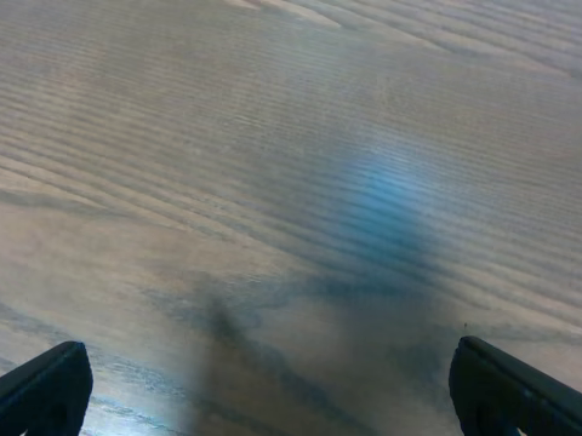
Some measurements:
Q: distance from camera to the spot at pixel (50, 87) in inches? Round it.
A: I'd say 9 inches.
Q: What depth does the camera see the spot at pixel (121, 319) at in inches? Round it.
A: Estimated at 7 inches.
Q: What's the camera's distance to the spot at pixel (365, 42) in inches? Round it.
A: Estimated at 11 inches.
